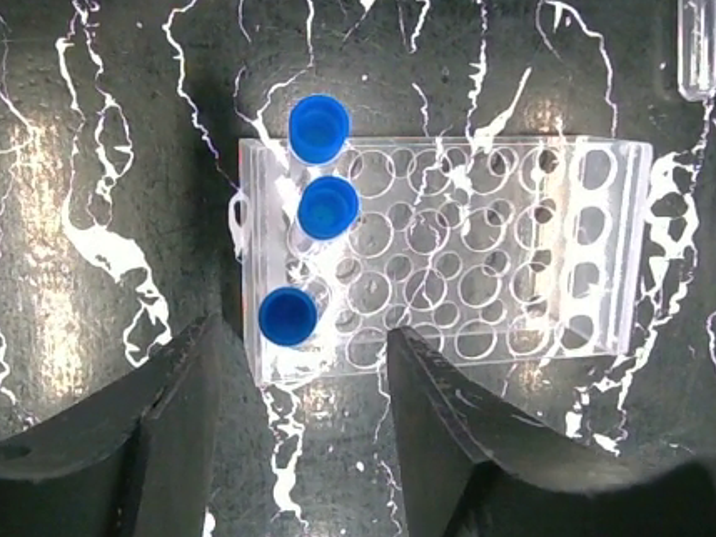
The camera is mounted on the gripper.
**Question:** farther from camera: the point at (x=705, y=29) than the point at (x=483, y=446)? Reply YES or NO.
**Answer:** YES

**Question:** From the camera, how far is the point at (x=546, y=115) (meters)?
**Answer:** Approx. 0.243 m

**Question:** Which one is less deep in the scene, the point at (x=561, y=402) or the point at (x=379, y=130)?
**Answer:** The point at (x=379, y=130)

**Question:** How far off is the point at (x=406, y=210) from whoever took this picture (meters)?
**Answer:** Approx. 0.238 m

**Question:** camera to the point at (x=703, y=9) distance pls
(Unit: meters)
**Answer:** Approx. 0.247 m

